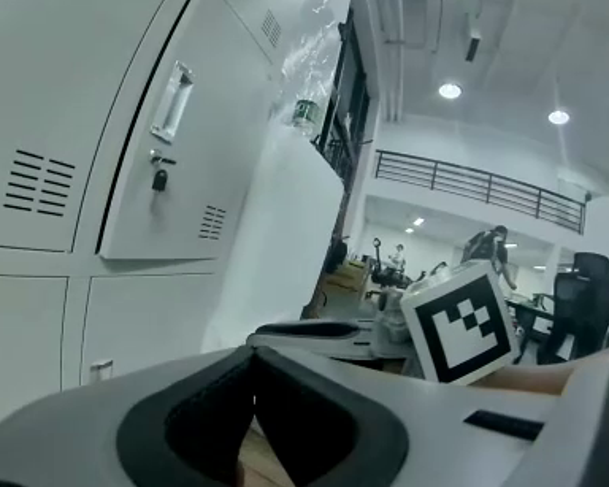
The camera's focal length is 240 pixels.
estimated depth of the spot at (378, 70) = 173 inches
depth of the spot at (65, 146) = 6 inches
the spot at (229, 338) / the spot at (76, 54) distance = 23 inches
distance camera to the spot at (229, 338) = 21 inches
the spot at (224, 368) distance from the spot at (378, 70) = 232 inches
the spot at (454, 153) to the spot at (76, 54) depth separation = 202 inches
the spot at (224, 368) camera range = 3 inches
